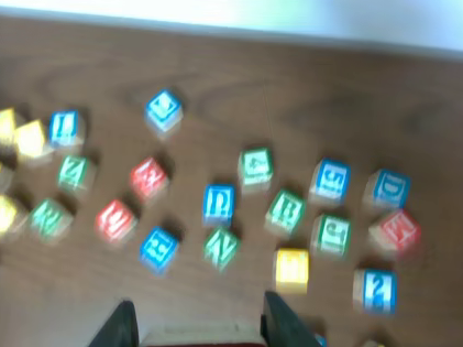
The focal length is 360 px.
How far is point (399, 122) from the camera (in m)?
0.398
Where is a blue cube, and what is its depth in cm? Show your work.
Pixel: (218, 202)
Edge pixels: (218, 185), (218, 224)
Size in pixels = 224 - 185 = 39 px
Physical size ≈ 4.1 cm
Distance = focal length · physical size / size in pixels = 360 · 4.1 / 39 = 37.8 cm
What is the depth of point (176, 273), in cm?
39.1
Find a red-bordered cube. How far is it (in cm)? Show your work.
Pixel: (150, 179)
Edge pixels: (138, 166), (159, 193)
Size in pixels = √((159 - 138)² + (193 - 166)²) = 34 px
Physical size ≈ 3.7 cm
Distance = focal length · physical size / size in pixels = 360 · 3.7 / 34 = 39.2 cm
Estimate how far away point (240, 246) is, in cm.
38.9
